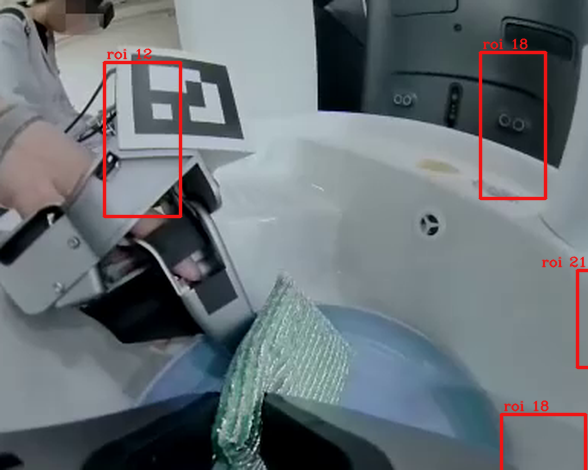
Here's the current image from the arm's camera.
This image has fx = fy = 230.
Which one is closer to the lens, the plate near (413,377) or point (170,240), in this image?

Point (170,240).

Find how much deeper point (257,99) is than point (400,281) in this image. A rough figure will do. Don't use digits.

Two hundred thirty-seven millimetres.

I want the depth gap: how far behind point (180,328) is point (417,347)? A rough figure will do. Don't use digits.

Twenty-five millimetres.

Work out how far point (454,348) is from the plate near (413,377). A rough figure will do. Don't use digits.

Forty millimetres.

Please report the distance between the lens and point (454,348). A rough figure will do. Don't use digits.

One hundred fifty-six millimetres.

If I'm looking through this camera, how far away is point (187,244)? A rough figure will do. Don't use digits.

One hundred four millimetres.

